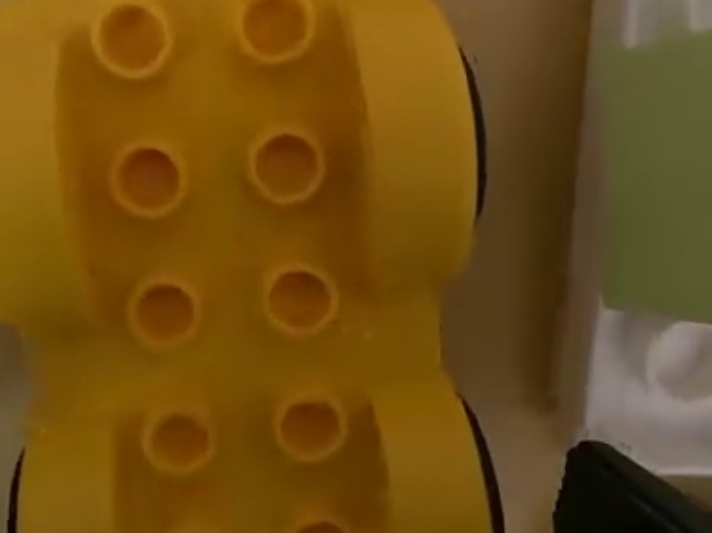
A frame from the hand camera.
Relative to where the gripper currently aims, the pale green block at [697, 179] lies 5.3 centimeters to the right and 3.9 centimeters up.
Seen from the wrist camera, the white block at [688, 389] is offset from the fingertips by 6.6 centimeters to the right.
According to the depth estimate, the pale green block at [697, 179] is 8.7 centimeters from the camera.
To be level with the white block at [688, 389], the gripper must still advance 1.9 centimeters.
